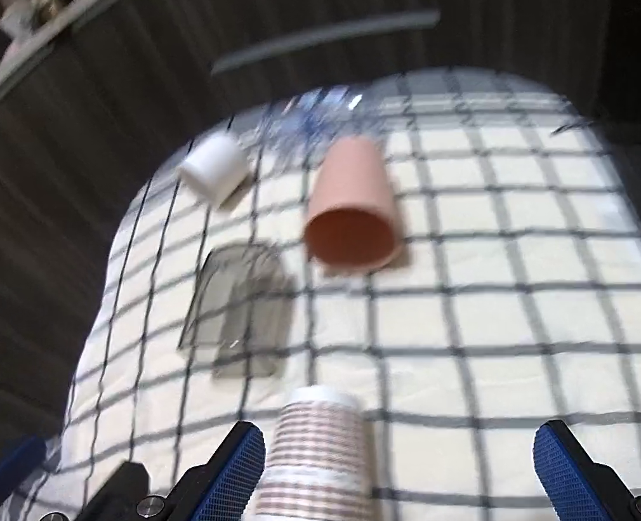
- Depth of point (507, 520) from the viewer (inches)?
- about 6.9 in
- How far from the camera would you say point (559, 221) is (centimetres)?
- about 28.5 cm
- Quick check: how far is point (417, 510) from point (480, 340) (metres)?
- about 0.124 m
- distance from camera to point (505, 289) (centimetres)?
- about 26.6 cm
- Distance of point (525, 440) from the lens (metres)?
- about 0.200 m
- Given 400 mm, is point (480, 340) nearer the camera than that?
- yes
